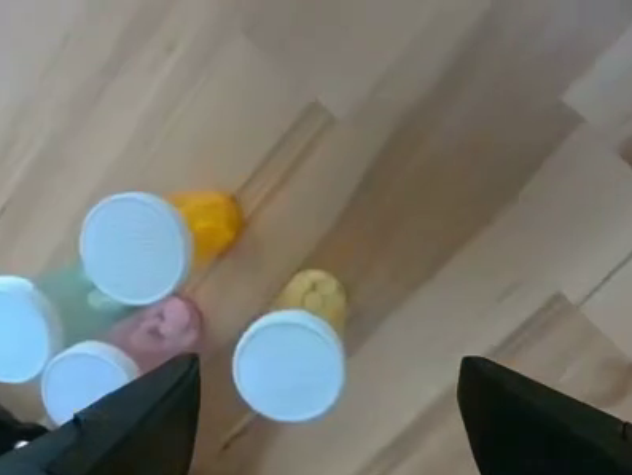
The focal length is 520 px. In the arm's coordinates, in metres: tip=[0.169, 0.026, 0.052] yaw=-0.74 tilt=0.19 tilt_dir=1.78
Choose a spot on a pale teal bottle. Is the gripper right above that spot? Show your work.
Pale teal bottle: at (8, 329)
Where the gripper would land: (344, 359)
Gap right in the picture ≈ -0.086 m
Gap up in the picture ≈ 0.003 m
Picture right, in the arm's axes = (cos(yaw), sin(yaw)) = (cos(-0.74), sin(-0.74)) = (0.738, -0.674)
Picture up, in the arm's axes = (-sin(yaw), cos(yaw)) = (0.674, 0.738)
Move = gap right × picture right + gap up × picture up = -0.086 × (0.738, -0.674) + 0.003 × (0.674, 0.738) = (-0.061, 0.060) m
New position = tip + move = (0.169, 0.026) + (-0.061, 0.060) = (0.108, 0.086) m
Distance to move = √((-0.061)² + 0.060²) = 0.086 m
Lined up (within 0.02 m)? 0.086 ≥ 0.02, so no
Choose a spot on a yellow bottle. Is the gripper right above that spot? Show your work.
Yellow bottle: at (290, 362)
Where the gripper would land: (344, 359)
Gap right in the picture ≈ -0.012 m
Gap up in the picture ≈ -0.002 m
Picture right, in the arm's axes = (cos(yaw), sin(yaw)) = (cos(-0.74), sin(-0.74)) = (0.738, -0.674)
Picture up, in the arm's axes = (-sin(yaw), cos(yaw)) = (0.674, 0.738)
Move = gap right × picture right + gap up × picture up = -0.012 × (0.738, -0.674) + (-0.002) × (0.674, 0.738) = (-0.010, 0.007) m
New position = tip + move = (0.169, 0.026) + (-0.010, 0.007) = (0.159, 0.033) m
Distance to move = √((-0.010)² + 0.007²) = 0.012 m
Lined up (within 0.02 m)? 0.012 < 0.02, so yes
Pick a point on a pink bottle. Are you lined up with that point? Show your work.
Pink bottle: at (91, 378)
Where the gripper would land: (344, 359)
Gap right in the picture ≈ -0.064 m
Gap up in the picture ≈ -0.008 m
Picture right, in the arm's axes = (cos(yaw), sin(yaw)) = (cos(-0.74), sin(-0.74)) = (0.738, -0.674)
Picture up, in the arm's axes = (-sin(yaw), cos(yaw)) = (0.674, 0.738)
Move = gap right × picture right + gap up × picture up = -0.064 × (0.738, -0.674) + (-0.008) × (0.674, 0.738) = (-0.053, 0.037) m
New position = tip + move = (0.169, 0.026) + (-0.053, 0.037) = (0.116, 0.063) m
Distance to move = √((-0.053)² + 0.037²) = 0.065 m
Lined up (within 0.02 m)? 0.065 ≥ 0.02, so no
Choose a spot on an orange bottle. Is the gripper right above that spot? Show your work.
Orange bottle: at (139, 246)
Where the gripper would land: (344, 359)
Gap right in the picture ≈ -0.048 m
Gap up in the picture ≈ 0.026 m
Picture right, in the arm's axes = (cos(yaw), sin(yaw)) = (cos(-0.74), sin(-0.74)) = (0.738, -0.674)
Picture up, in the arm's axes = (-sin(yaw), cos(yaw)) = (0.674, 0.738)
Move = gap right × picture right + gap up × picture up = -0.048 × (0.738, -0.674) + 0.026 × (0.674, 0.738) = (-0.018, 0.052) m
New position = tip + move = (0.169, 0.026) + (-0.018, 0.052) = (0.151, 0.078) m
Distance to move = √((-0.018)² + 0.052²) = 0.055 m
Lined up (within 0.02 m)? 0.055 ≥ 0.02, so no
